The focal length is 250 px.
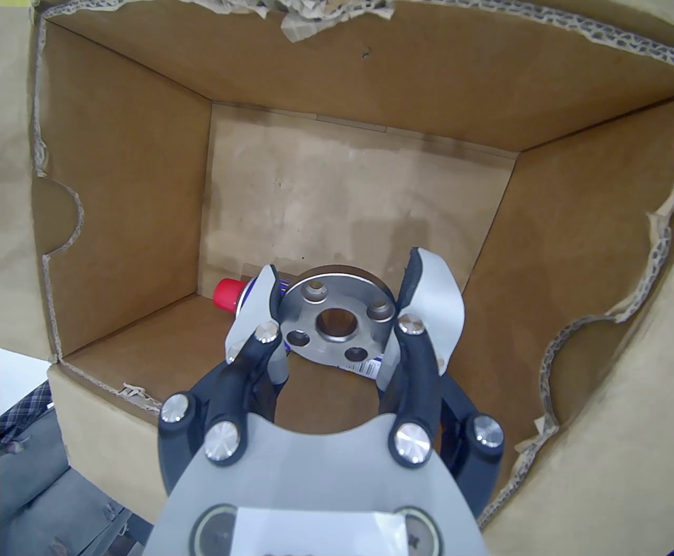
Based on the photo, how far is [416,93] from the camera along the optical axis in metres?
0.136

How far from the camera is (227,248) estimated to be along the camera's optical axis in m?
0.282

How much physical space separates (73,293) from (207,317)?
0.388ft

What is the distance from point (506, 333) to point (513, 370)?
0.081 ft

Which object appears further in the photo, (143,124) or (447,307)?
(143,124)

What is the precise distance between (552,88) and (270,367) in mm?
162

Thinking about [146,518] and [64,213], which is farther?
[146,518]

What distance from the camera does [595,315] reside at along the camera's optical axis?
96mm

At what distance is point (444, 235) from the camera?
22.7cm

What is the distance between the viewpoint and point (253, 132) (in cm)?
24.2

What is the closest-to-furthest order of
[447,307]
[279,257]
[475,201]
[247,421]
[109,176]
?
1. [247,421]
2. [447,307]
3. [109,176]
4. [475,201]
5. [279,257]

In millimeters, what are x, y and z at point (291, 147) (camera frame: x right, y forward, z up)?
(-34, 238, 116)

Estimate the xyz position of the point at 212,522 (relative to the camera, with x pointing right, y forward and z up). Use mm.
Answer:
(-23, 47, -51)

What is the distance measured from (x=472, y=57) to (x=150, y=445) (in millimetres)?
271

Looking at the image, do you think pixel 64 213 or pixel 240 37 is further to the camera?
pixel 64 213

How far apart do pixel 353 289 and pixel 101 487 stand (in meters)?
0.282

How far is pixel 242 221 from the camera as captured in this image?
27.0 centimetres

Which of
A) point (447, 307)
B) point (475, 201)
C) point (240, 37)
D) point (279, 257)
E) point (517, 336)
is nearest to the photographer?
point (447, 307)

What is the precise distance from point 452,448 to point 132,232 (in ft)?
0.830

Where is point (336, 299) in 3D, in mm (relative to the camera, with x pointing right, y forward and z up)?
(3, 106, -13)

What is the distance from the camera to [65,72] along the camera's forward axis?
0.123 metres

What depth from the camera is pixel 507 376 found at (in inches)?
5.35

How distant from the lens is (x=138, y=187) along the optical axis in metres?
0.194
